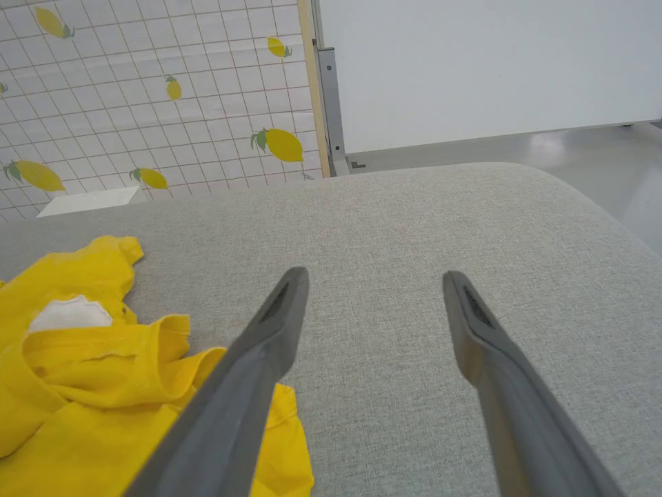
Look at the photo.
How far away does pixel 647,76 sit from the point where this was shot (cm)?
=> I'd say 92.6cm.
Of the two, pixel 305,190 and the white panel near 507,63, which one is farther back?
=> The white panel near 507,63 is further.
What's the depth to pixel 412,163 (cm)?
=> It's about 106.1cm away.
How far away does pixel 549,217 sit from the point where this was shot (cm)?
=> It's about 30.3cm away.
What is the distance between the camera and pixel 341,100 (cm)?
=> The depth is 93.0cm.
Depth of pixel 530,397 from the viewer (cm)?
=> 6.2cm, roughly.
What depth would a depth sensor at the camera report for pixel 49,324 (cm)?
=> Its depth is about 20.1cm.
